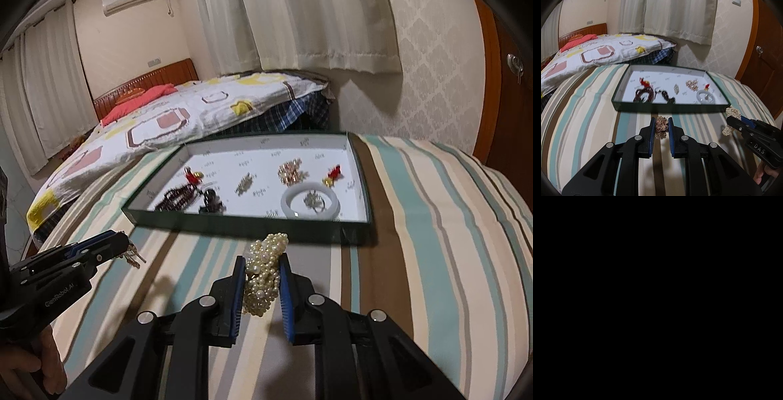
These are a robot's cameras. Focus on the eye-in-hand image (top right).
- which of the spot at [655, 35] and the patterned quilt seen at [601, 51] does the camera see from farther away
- The spot at [655, 35] is more distant.
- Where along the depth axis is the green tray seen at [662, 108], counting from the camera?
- 20.8 centimetres.
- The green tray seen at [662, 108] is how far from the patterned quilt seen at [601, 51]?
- They're about 63.7 centimetres apart.
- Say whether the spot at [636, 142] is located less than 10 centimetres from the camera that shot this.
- Yes.
